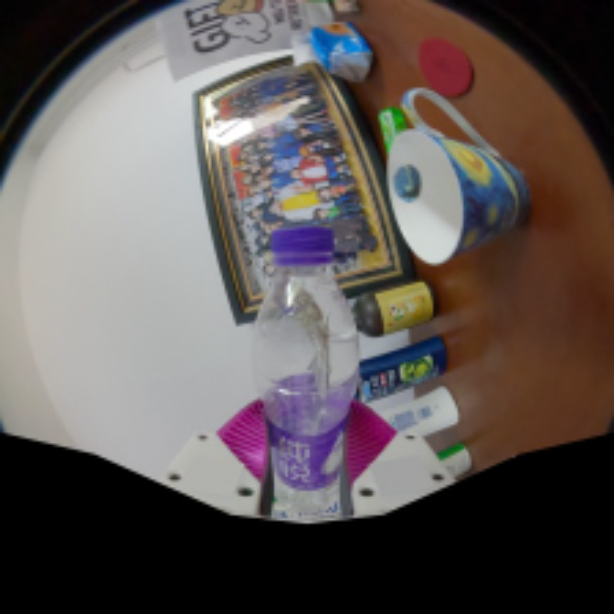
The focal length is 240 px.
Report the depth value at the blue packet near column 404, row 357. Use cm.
34.4 cm
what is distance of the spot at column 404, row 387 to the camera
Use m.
0.345 m
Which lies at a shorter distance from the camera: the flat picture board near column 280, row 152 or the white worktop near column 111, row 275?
the flat picture board
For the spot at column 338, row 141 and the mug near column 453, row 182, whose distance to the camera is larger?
the spot at column 338, row 141
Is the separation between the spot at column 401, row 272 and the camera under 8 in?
no
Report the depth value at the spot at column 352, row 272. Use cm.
41.4 cm
